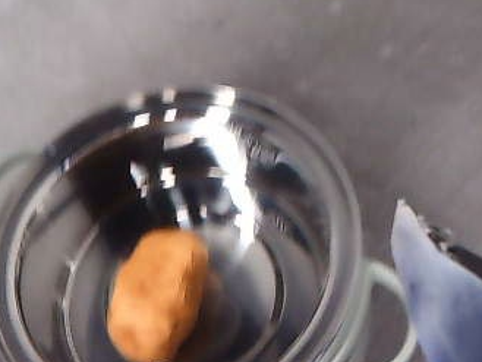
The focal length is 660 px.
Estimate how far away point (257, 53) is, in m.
0.671
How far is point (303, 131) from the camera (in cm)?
44.5
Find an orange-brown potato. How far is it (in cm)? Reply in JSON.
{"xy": [161, 282], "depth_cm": 42.5}
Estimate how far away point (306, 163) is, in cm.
43.4
